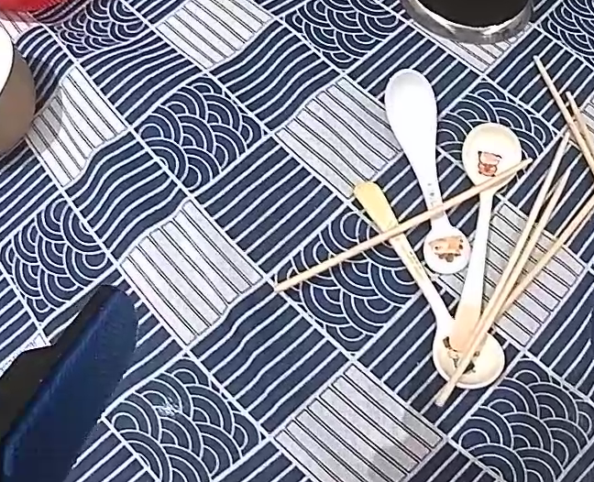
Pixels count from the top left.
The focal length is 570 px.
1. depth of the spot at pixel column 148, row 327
34.8 cm
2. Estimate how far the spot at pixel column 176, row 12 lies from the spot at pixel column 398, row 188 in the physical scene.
23.9 cm
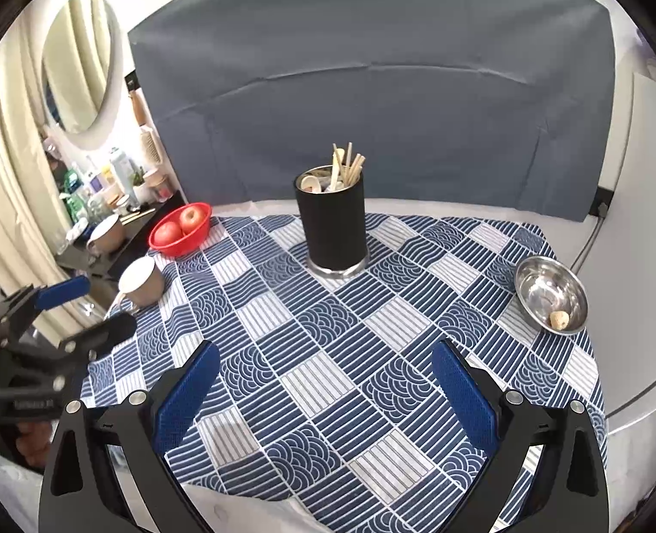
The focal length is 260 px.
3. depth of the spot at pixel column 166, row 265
52.6 cm
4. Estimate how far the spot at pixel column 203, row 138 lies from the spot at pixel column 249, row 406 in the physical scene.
60.3 cm
